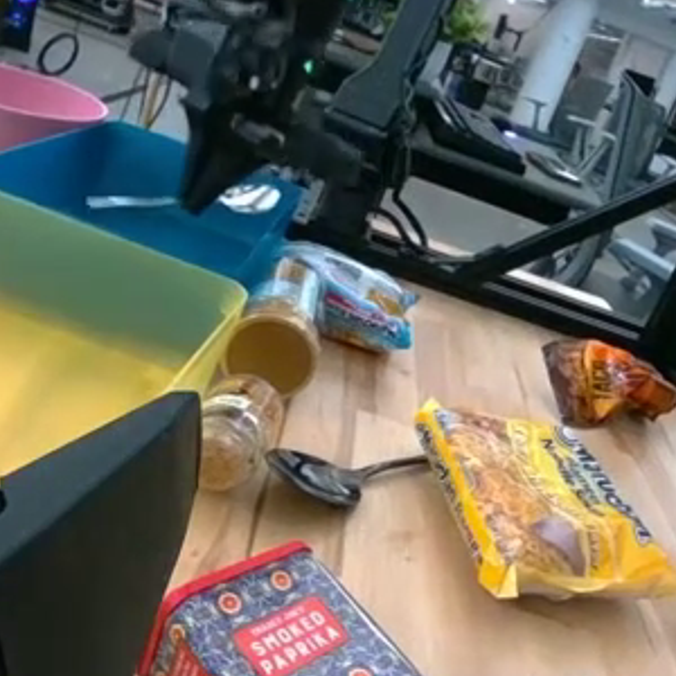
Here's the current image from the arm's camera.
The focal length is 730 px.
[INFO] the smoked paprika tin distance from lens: 243 millimeters
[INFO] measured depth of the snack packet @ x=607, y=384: 603 millimeters
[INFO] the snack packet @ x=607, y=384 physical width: 60 millimeters
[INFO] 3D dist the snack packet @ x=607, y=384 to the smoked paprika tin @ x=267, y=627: 426 millimeters
